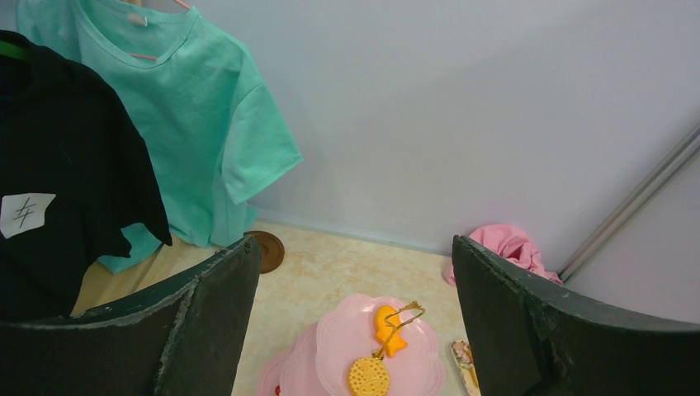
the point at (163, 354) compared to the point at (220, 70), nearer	the point at (163, 354)
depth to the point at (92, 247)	19.6 inches
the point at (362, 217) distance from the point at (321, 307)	10.0 inches
